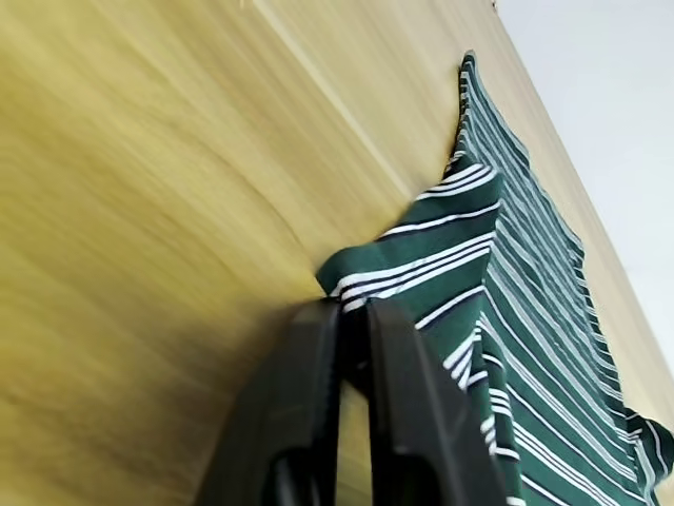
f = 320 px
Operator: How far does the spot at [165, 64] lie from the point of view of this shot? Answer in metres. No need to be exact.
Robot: 0.08 m
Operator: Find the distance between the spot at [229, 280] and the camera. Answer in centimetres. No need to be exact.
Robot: 8 cm
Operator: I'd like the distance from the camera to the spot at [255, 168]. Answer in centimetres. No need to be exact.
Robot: 10 cm
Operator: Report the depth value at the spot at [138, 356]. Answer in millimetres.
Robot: 64 mm
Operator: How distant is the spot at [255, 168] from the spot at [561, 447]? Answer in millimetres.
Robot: 223 mm
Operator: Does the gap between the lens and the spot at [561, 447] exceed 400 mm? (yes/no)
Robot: no
